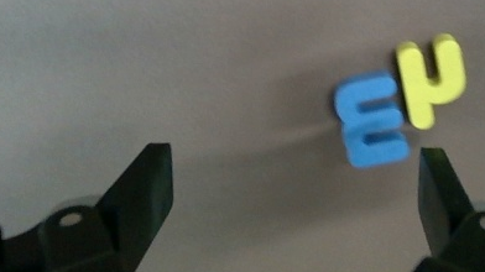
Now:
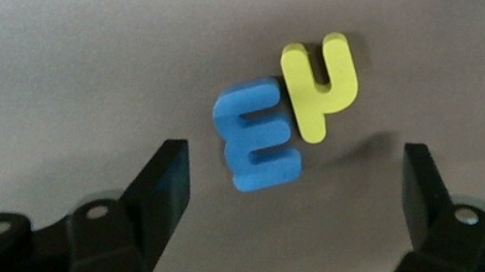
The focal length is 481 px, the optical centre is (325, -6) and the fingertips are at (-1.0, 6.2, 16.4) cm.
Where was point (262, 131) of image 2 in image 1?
[377, 117]
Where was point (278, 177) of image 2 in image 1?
[388, 156]
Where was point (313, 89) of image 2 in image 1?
[425, 83]
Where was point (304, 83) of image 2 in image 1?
[418, 77]
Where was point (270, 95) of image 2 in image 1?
[387, 87]
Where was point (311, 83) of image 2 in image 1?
[423, 77]
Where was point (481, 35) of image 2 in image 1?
out of view
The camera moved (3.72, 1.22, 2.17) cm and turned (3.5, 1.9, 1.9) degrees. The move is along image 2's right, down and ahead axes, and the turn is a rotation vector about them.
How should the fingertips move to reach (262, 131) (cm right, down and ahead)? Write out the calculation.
In image 1: (377, 117)
Lens distortion: small
Corrected for the turn = (377, 117) rotated by (-3.5, -1.9, -1.9) degrees = (366, 147)
Shift in x = 366 - 262 = 104 px
Pixels from centre = 366 - 325 = 41 px
Depth = (focal length * move right - pixels from centre * move ahead) / shift = (481 * 3.72 - 41 * 2.17) / 104 = (1789.32 - 88.97) / 104 = 1700.35 / 104 = 16.3 cm
Right of the camera = (x - centre x) * depth / focal length = (262 - 325) * 16.3 / 481 = -2.1 cm
Down from the camera = (y - centre y) * depth / focal length = (131 - (-6)) * 16.3 / 481 = 4.6 cm
Offset = (right, down, depth) - fingertips = (-2.1, 4.6, 16.3) - (-1.0, 6.2, 16.4) = (-1.1, -1.6, -0.1) cm
Between the fingers? maybe
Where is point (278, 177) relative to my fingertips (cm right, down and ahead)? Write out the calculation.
In image 1: (388, 156)
Lens distortion: small
Corrected for the turn = (388, 156) rotated by (-3.5, -1.9, -1.9) degrees = (379, 187)
Shift in x = 379 - 278 = 101 px
Pixels from centre = 379 - 325 = 54 px
Depth = (focal length * move right - pixels from centre * move ahead) / shift = (481 * 3.72 - 54 * 2.17) / 101 = (1789.32 - 117.18) / 101 = 1672.14 / 101 = 16.6 cm
Right of the camera = (x - centre x) * depth / focal length = (278 - 325) * 16.6 / 481 = -1.6 cm
Down from the camera = (y - centre y) * depth / focal length = (177 - (-6)) * 16.6 / 481 = 6.3 cm
Offset = (right, down, depth) - fingertips = (-1.6, 6.3, 16.6) - (-1.0, 6.2, 16.4) = (-0.6, 0.1, 0.2) cm
Between the fingers? yes
